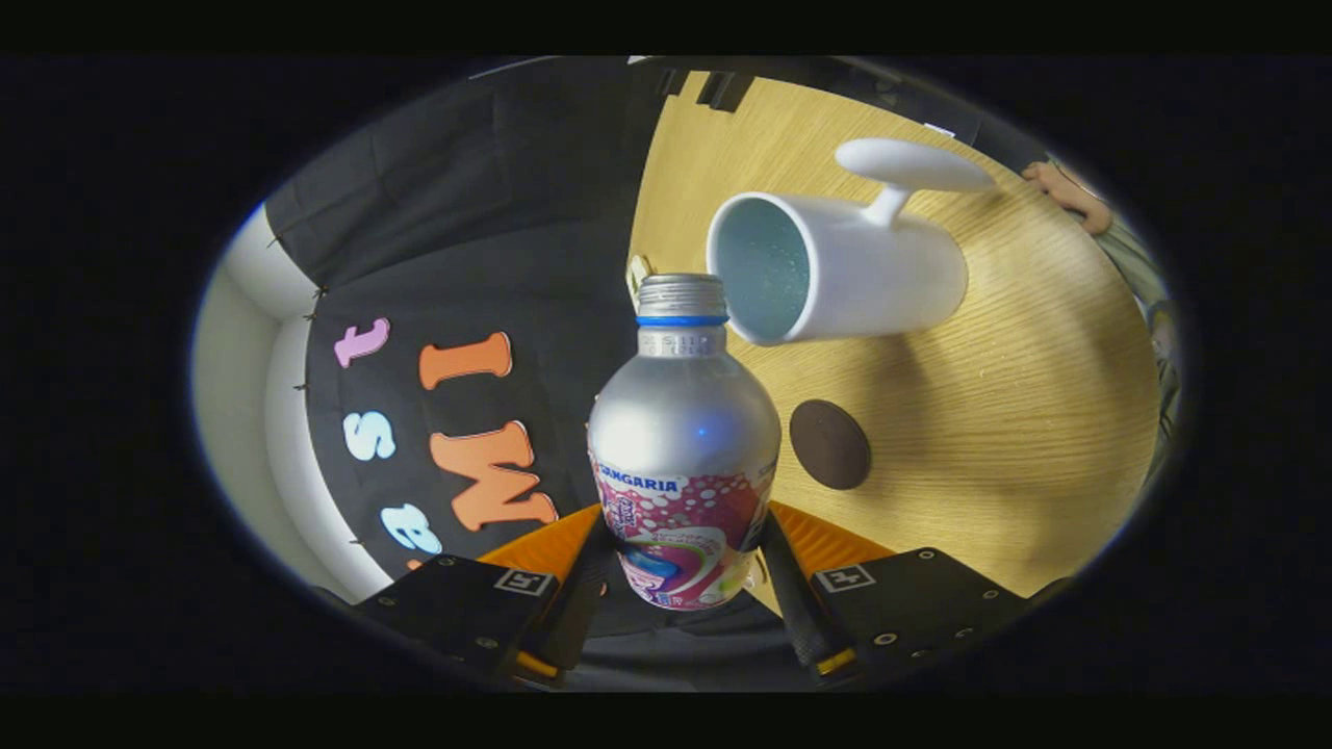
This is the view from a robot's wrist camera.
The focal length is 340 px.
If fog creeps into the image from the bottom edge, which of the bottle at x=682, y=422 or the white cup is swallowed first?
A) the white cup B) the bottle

B

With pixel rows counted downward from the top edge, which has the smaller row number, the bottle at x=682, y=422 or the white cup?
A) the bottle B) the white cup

B

